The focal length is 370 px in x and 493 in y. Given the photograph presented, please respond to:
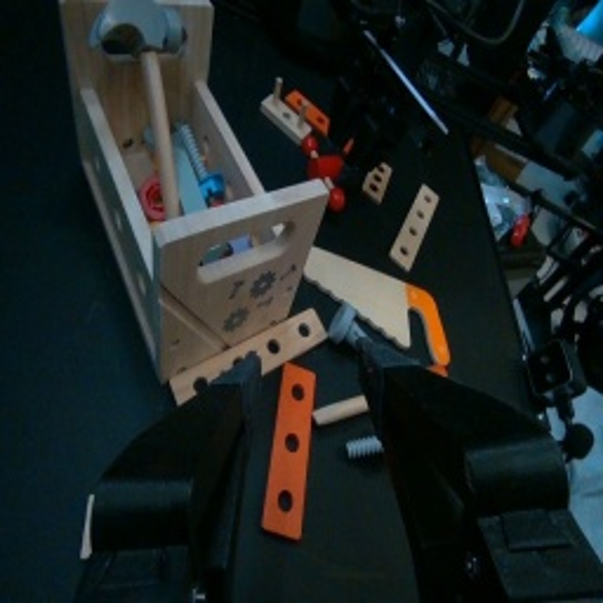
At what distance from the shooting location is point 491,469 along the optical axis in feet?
0.212

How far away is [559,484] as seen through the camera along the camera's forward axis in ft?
0.211

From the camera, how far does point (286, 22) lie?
529 millimetres

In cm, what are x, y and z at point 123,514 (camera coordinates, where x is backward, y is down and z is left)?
(-6.5, 2.8, 3.2)

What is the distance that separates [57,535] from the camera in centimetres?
21.8

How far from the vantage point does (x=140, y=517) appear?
65mm

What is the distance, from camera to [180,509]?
64 mm

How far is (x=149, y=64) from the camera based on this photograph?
0.261m

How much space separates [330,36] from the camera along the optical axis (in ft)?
1.761

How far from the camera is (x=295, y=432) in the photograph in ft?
0.941
